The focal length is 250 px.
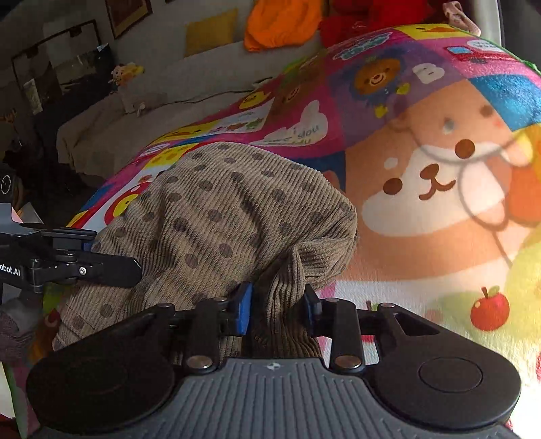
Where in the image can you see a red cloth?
(372, 17)

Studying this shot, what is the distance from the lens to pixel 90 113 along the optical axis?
60.76 inches

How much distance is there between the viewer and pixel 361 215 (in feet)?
0.77

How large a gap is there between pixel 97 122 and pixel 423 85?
2.22 meters

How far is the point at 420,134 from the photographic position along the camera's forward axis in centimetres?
22.4

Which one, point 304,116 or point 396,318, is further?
point 304,116

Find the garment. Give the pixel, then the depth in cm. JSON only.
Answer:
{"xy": [230, 216], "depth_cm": 14.5}

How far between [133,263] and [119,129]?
1.47 metres

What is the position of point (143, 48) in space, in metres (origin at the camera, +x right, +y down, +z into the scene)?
(-1.050, -1.459, 1.456)

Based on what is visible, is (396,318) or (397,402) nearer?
(397,402)

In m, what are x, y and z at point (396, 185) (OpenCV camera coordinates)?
(0.123, -0.044, 0.231)

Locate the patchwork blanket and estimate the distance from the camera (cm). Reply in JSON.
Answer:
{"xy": [422, 209], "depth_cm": 19.7}

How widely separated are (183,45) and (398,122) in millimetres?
1697

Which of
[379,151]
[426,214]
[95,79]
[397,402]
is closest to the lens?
[397,402]

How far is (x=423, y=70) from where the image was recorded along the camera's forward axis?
0.776 ft

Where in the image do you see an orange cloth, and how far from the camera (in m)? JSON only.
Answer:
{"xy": [280, 20], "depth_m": 0.806}

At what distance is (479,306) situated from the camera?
0.13 m

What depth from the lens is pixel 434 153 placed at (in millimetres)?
205

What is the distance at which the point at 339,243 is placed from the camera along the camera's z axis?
0.15 metres

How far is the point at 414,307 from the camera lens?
155mm
